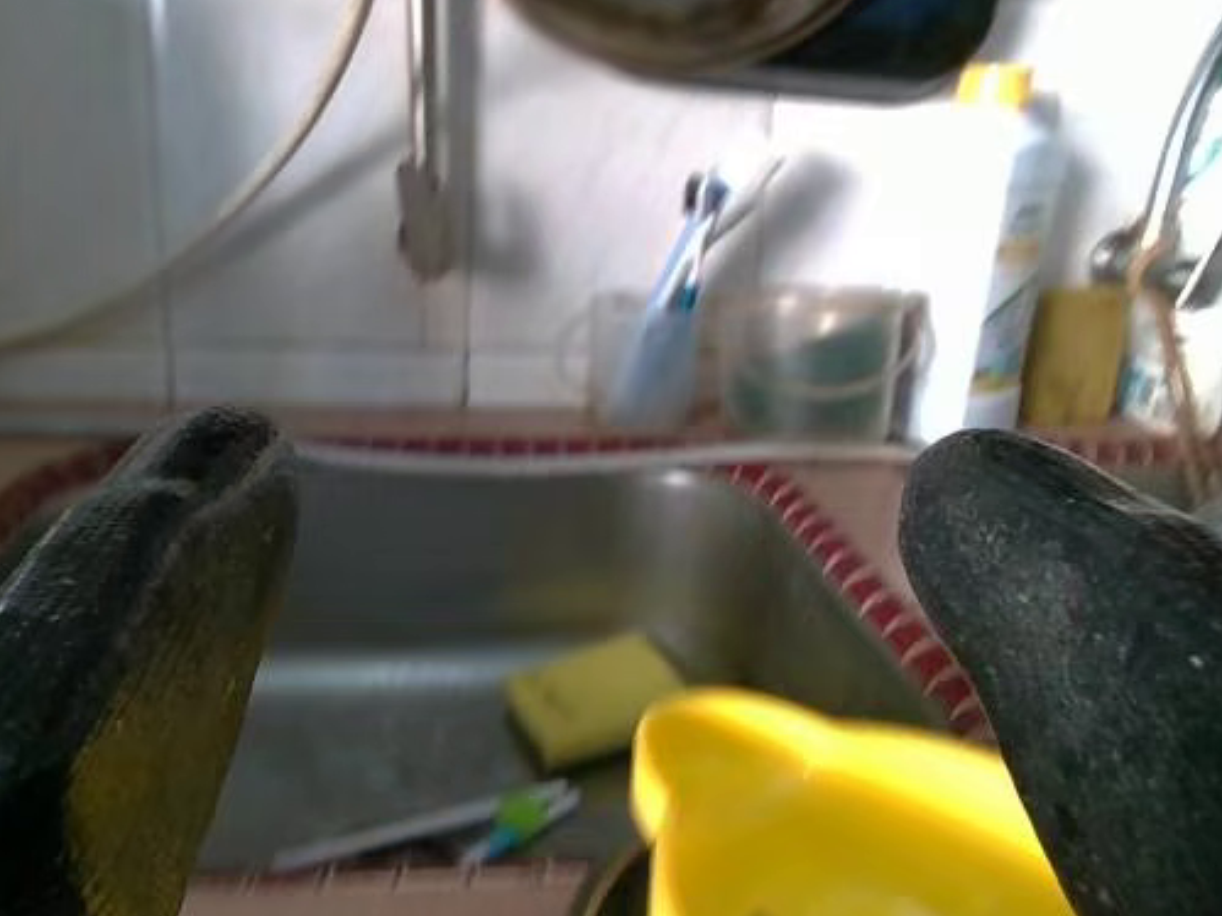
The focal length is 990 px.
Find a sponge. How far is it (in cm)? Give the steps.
Location: (581, 704)
Opposite edges: (523, 729), (675, 673)
Apparent size = sqrt((675 - 523)**2 + (729 - 673)**2) = 162 px
Real size ~ 9.7 cm
Distance = focal length * real size / apparent size = 990 * 9.7 / 162 = 59.3 cm
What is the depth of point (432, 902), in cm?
26.1
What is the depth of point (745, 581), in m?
0.558
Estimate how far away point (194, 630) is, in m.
0.073
